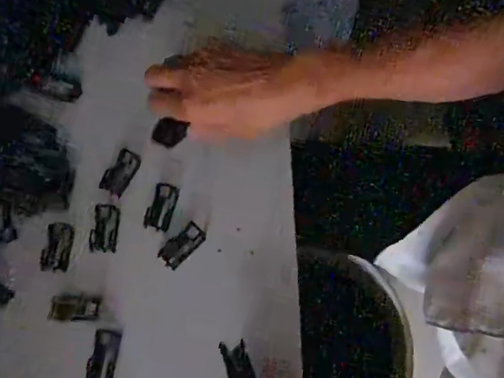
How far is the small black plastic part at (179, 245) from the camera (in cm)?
39.3
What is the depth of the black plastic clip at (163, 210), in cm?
40.0
